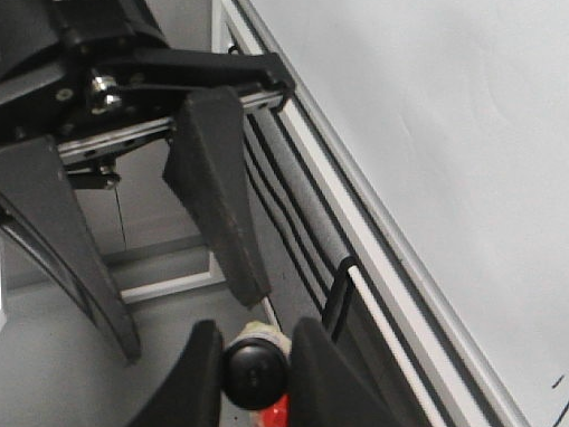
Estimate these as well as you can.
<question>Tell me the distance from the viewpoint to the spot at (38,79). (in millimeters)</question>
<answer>165</answer>
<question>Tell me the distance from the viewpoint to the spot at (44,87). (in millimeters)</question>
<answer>165</answer>
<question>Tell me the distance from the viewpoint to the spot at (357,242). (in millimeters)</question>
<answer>497</answer>
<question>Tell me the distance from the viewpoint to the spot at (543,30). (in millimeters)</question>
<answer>272</answer>
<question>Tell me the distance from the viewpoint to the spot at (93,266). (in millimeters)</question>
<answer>160</answer>
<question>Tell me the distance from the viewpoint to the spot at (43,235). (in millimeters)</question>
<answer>157</answer>
